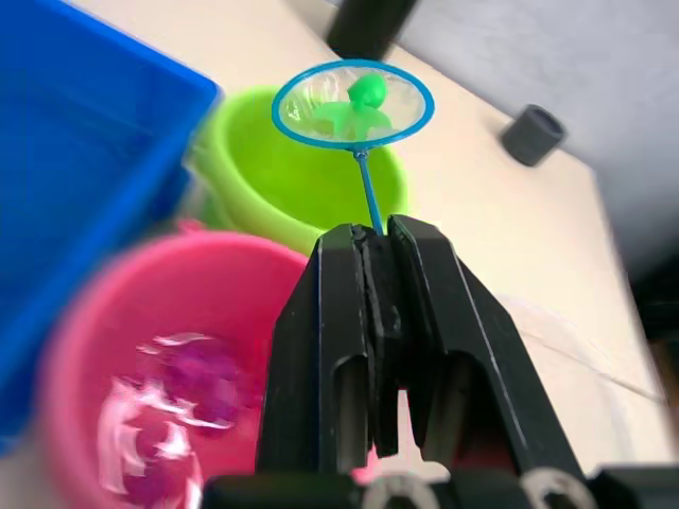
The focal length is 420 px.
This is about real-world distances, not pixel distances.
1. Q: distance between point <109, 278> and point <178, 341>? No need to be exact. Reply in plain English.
It's about 2 inches.
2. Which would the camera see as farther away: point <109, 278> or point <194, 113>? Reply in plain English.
Point <194, 113> is further away.
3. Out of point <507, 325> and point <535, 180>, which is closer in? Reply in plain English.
Should be point <507, 325>.
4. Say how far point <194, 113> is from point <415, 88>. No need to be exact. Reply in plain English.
It comes to 4 inches.
